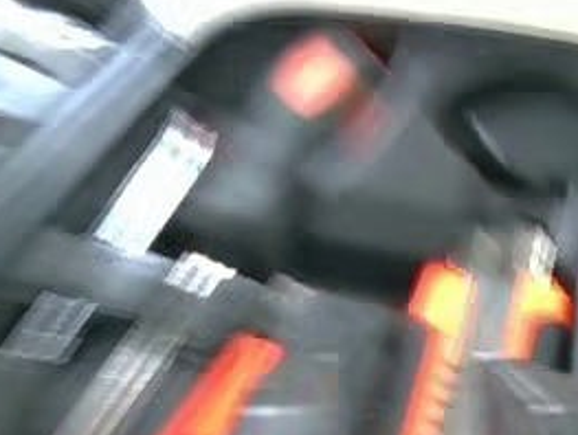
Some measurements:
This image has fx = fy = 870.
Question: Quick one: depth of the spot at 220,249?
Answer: roughly 18.7 centimetres

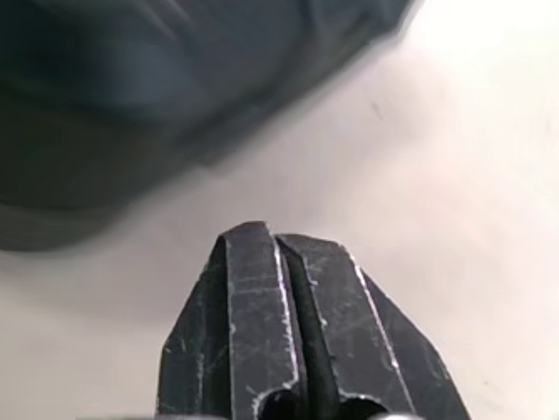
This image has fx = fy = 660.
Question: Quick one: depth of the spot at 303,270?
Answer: roughly 8.5 centimetres

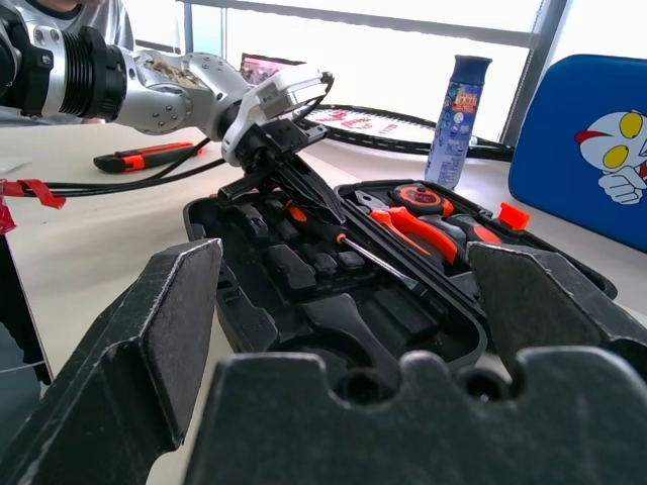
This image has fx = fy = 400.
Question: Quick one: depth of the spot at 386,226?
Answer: roughly 32.4 centimetres

